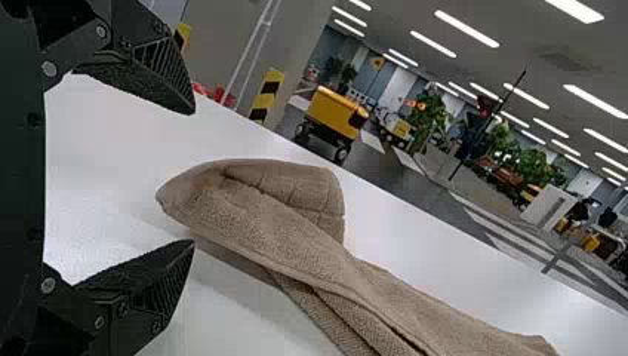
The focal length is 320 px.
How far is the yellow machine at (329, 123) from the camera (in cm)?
408.3
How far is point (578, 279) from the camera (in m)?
4.70
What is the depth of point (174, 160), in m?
0.35
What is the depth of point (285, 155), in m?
0.54
